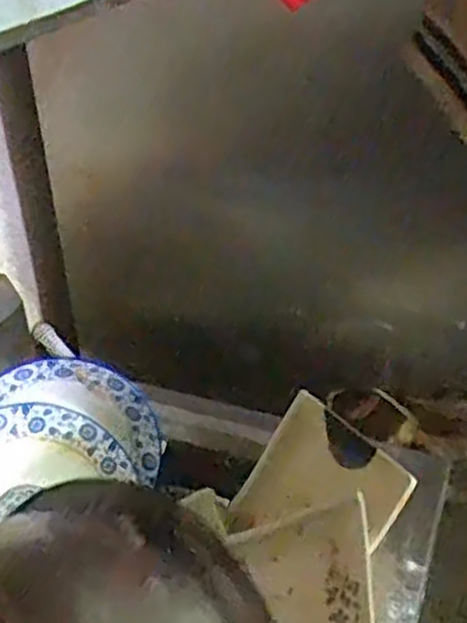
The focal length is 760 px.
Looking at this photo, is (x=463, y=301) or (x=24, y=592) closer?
(x=24, y=592)

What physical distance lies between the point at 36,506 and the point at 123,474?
461 millimetres

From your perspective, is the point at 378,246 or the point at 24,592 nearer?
the point at 24,592

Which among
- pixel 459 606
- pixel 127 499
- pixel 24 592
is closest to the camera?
pixel 24 592

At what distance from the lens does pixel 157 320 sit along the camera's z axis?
111.4cm

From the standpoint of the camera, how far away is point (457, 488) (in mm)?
1001

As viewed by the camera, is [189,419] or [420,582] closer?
[420,582]

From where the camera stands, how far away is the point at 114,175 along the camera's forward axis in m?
0.945

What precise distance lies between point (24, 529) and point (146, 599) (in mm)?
88

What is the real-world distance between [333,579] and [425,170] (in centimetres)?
39.8

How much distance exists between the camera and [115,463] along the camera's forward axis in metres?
0.890

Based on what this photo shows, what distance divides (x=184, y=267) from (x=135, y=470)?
285mm

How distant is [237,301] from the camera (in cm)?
103.2

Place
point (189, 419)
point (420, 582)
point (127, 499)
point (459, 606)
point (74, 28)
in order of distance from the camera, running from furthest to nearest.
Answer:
point (459, 606) > point (189, 419) > point (74, 28) > point (420, 582) > point (127, 499)

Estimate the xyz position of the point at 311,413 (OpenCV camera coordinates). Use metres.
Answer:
(0.086, 0.113, 0.849)

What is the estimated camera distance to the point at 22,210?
1.050m

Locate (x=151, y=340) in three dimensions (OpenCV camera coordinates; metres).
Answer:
(-0.123, 0.044, 1.141)

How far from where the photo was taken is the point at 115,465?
2.920 feet

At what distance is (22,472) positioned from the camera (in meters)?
0.881

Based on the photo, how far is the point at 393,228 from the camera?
0.837 m

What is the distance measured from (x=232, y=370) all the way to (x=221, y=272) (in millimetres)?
184

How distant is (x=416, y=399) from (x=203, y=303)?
31.2 cm

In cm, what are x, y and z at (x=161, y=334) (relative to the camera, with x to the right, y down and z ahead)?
(-10.7, 3.3, 112.6)
